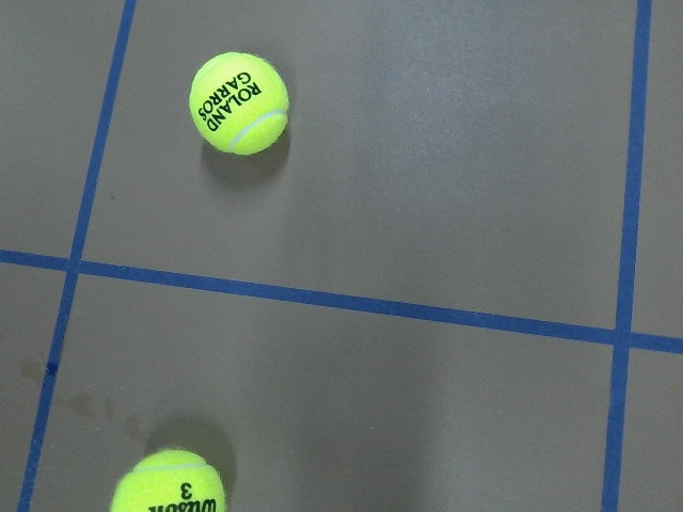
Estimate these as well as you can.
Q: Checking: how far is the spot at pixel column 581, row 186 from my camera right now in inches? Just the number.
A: 13.6
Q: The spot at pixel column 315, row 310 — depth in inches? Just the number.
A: 14.1
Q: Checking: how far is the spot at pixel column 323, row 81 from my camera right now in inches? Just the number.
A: 15.0
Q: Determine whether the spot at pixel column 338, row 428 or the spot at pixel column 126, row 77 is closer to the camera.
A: spot at pixel column 338, row 428
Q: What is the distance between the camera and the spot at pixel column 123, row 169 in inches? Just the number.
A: 15.4
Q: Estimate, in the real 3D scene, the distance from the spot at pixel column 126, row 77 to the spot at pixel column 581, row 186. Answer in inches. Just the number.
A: 14.3
